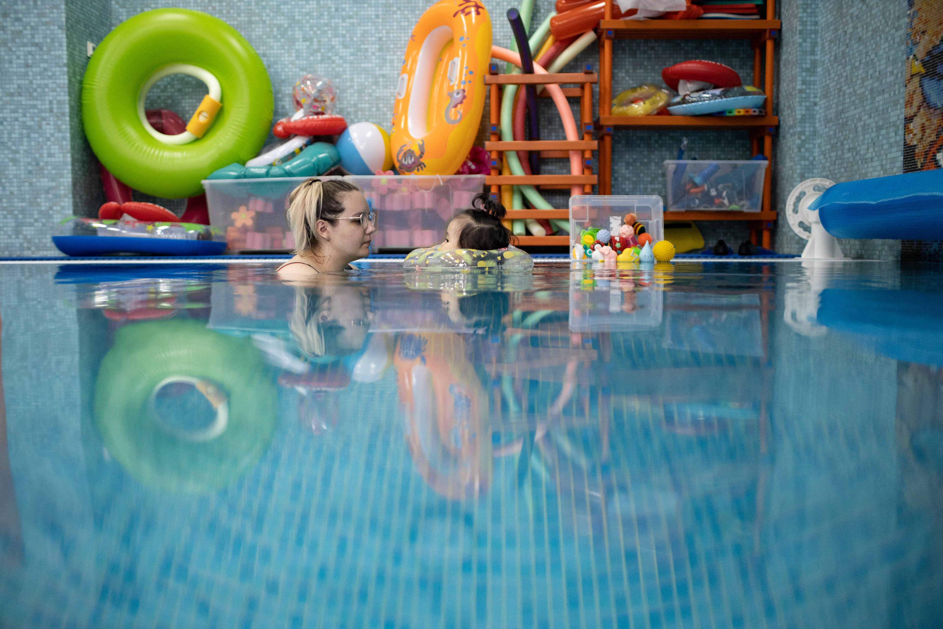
Along the viewing direction, how far away is the pool noodle seen at (510, 109)? 4.31 meters.
If you stretched a string from the purple pool noodle seen at (528, 88) straight to the green inflatable ring seen at (146, 63), how long would it be? 1.77 meters.
In this image, is the green inflatable ring seen at (146, 63) over 10 meters away from the camera? Reply YES or NO. NO.
Checking: how far is the purple pool noodle seen at (528, 88) from my camera right now? 4.30 meters.
What's the distance to the blue inflatable mat seen at (134, 245) from the camera position? 4.01 meters.
From where this photo was taken, how far away is the wooden shelf plank seen at (689, 29)? 4.19 meters.
Depth of the clear plastic storage box seen at (386, 193) from the viewer? 4.23 meters.
What depth would a depth sensor at the camera report for the spot at pixel (58, 122)? 4.38 meters.
